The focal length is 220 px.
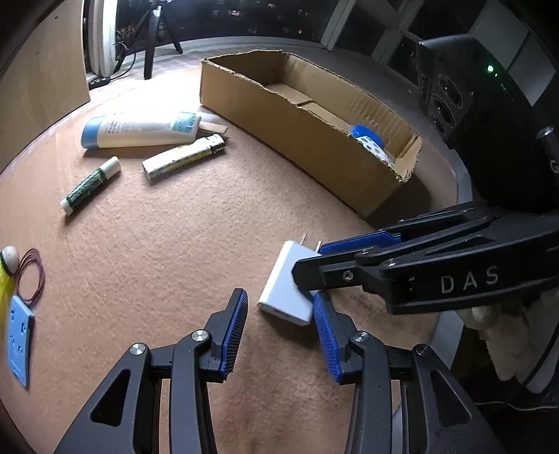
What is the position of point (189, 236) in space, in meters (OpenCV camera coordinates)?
(-0.064, 0.000, 0.143)

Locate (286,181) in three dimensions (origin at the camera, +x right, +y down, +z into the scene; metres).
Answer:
(0.005, -0.050, 0.188)

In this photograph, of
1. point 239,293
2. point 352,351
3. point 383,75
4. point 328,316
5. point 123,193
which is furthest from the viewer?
point 383,75

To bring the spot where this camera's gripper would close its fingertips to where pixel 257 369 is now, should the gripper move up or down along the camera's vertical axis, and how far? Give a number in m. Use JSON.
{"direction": "down", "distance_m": 0.046}

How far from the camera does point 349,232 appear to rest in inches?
7.09

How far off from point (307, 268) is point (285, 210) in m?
0.070

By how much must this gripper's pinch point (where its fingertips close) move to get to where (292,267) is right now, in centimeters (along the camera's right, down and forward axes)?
(0.7, -1.7, -0.7)

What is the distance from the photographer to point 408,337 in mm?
148

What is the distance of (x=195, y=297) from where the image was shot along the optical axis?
12.6cm

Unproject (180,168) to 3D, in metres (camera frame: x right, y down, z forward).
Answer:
(-0.086, -0.059, 0.167)

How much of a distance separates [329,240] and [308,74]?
0.881 ft

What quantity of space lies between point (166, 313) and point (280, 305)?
0.072m

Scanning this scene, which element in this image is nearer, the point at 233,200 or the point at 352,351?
the point at 352,351

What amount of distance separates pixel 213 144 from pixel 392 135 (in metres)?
0.232

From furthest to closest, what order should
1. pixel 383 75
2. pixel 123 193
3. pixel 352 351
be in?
pixel 383 75 > pixel 123 193 > pixel 352 351

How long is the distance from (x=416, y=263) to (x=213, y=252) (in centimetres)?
12.2

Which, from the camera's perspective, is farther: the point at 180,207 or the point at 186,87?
the point at 186,87

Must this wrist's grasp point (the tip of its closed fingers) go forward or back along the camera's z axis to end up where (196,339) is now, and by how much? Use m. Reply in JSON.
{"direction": "back", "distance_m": 0.057}

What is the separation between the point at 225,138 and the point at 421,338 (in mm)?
270

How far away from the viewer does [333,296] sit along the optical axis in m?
0.150

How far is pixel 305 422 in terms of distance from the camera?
0.102 metres

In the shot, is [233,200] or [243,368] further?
[233,200]

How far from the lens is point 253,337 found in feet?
0.407

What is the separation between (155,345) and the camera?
105mm

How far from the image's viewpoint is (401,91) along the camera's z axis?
63.7 cm

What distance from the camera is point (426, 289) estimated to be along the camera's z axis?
6.3 cm

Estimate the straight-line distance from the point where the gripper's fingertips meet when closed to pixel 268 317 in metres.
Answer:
0.019
